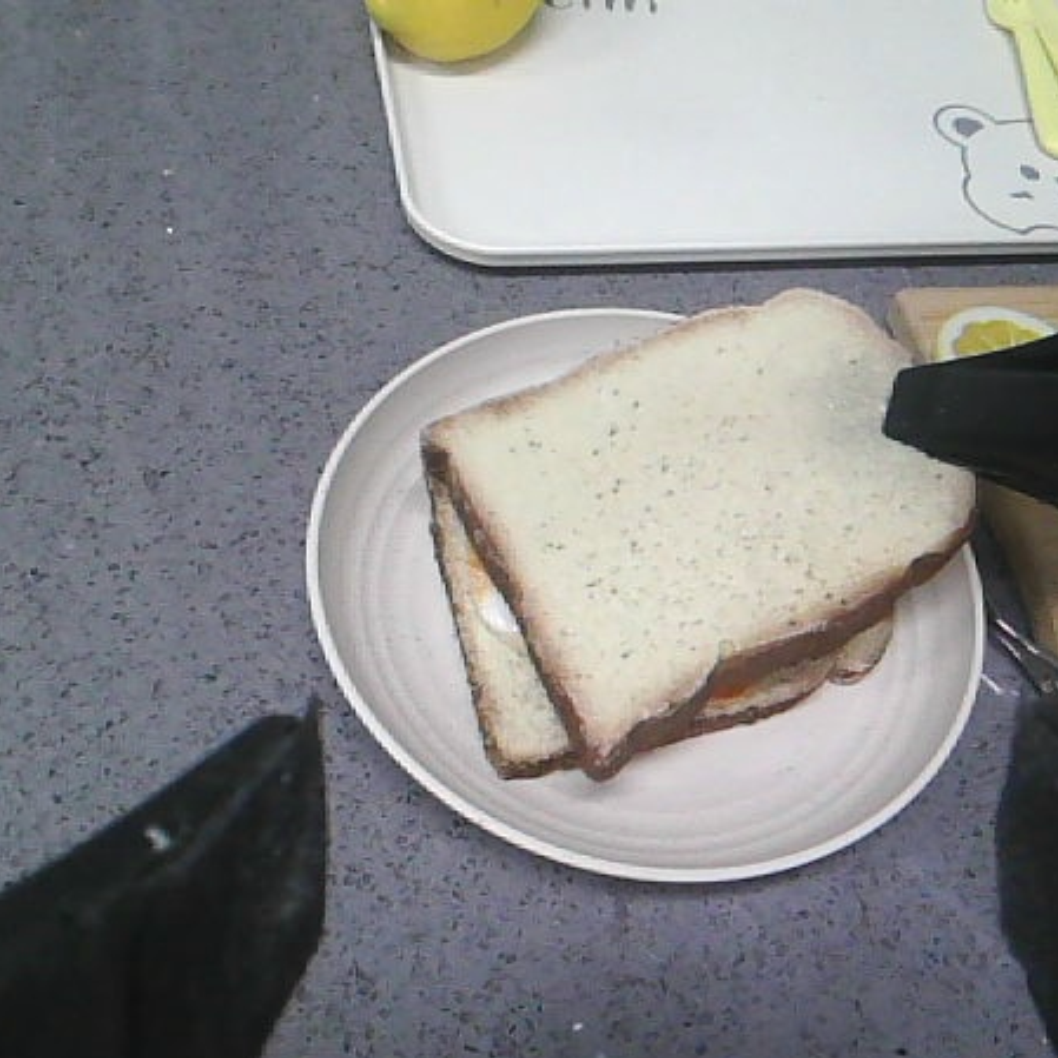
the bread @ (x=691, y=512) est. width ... 124 millimeters
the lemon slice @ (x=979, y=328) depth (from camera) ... 435 millimeters
